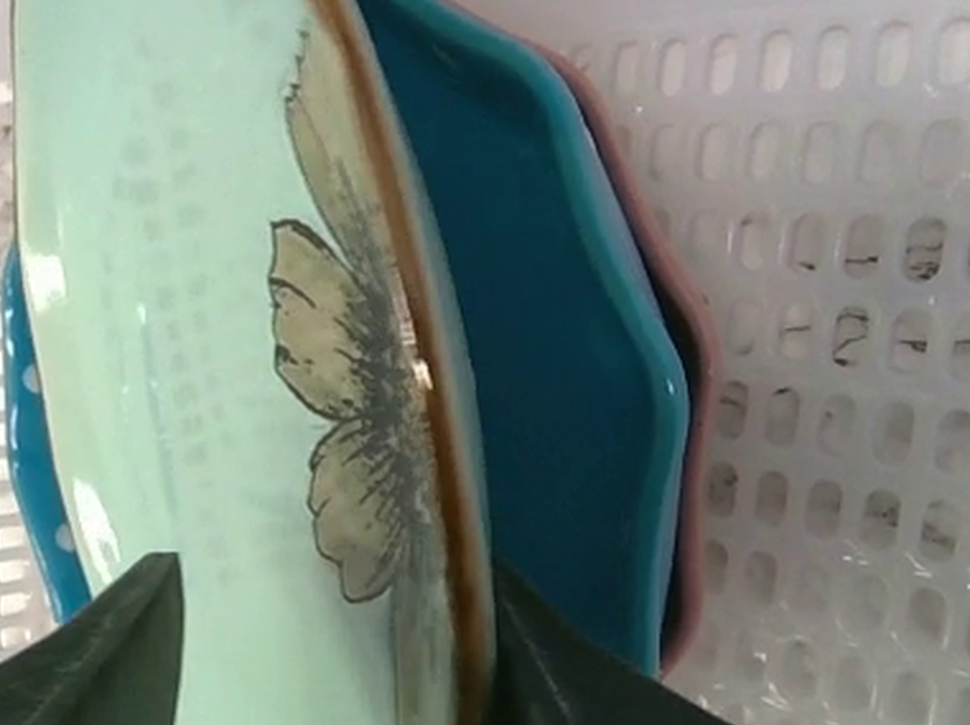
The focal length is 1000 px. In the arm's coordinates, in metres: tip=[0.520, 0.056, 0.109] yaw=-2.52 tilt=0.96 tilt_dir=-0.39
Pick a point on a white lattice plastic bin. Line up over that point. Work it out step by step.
White lattice plastic bin: pixel (874, 47)
Spot straight below the gripper: (322, 577)
Offset right in the picture: about 0.058 m
Offset up in the picture: about 0.084 m
Picture right, in the arm's axes = (cos(yaw), sin(yaw)) = (cos(-2.52), sin(-2.52)) = (-0.813, -0.582)
Picture up, in the arm's axes = (-sin(yaw), cos(yaw)) = (0.582, -0.813)
Move = offset right * picture right + offset up * picture up = 0.058 * (-0.813, -0.582) + 0.084 * (0.582, -0.813) = (0.002, -0.102) m
New position = tip + move = (0.520, 0.056) + (0.002, -0.102) = (0.522, -0.046) m
Length of the move = sqrt(0.002^2 + (-0.102)^2) = 0.102 m
Lined up already (within 0.02 m)? 0.102 >= 0.02, so no
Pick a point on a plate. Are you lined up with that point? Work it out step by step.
Plate: pixel (212, 19)
Spot straight below the gripper: (322, 577)
Offset right in the picture: about -0.006 m
Offset up in the picture: about 0.078 m
Picture right, in the arm's axes = (cos(yaw), sin(yaw)) = (cos(-2.52), sin(-2.52)) = (-0.813, -0.582)
Picture up, in the arm's axes = (-sin(yaw), cos(yaw)) = (0.582, -0.813)
Move = offset right * picture right + offset up * picture up = -0.006 * (-0.813, -0.582) + 0.078 * (0.582, -0.813) = (0.050, -0.060) m
New position = tip + move = (0.520, 0.056) + (0.050, -0.060) = (0.570, -0.004) m
Length of the move = sqrt(0.050^2 + (-0.060)^2) = 0.078 m
Lined up (within 0.02 m)? 0.078 >= 0.02, so no
